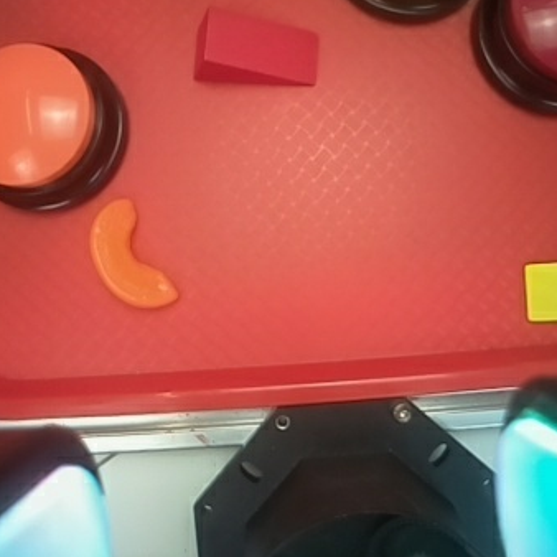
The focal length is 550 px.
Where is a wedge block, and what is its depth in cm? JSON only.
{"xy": [256, 48], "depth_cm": 27.2}
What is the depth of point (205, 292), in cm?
28.2
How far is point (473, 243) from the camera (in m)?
0.286
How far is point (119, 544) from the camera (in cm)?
27.8
